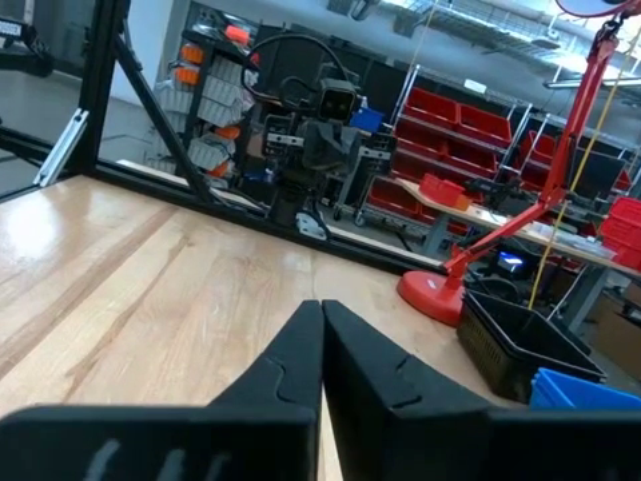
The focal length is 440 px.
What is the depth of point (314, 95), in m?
0.61
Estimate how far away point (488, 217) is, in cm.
246.1
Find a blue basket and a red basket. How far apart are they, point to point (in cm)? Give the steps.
Blue basket: at (561, 393), depth: about 37.0 cm
Red basket: at (481, 126), depth: about 362.4 cm
Offset in the image plane: about 184.5 cm
Depth offset = 362.4 - 37.0 = 325.4 cm
Total distance = sqrt(offset in the image plane^2 + depth offset^2) = sqrt(184.5^2 + 325.4^2) = 374.1 cm
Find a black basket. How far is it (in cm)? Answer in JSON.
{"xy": [505, 361], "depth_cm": 46.7}
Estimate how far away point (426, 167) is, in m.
3.62
